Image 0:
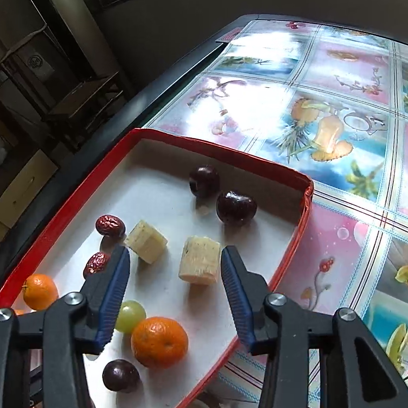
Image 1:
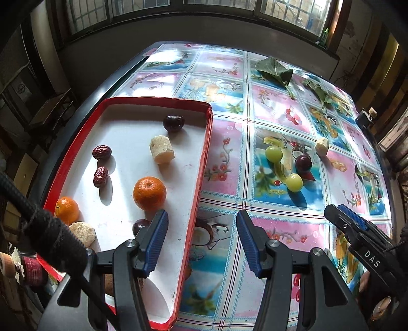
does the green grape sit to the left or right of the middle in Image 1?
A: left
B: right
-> B
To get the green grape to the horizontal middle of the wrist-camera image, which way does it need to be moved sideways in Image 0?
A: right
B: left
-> A
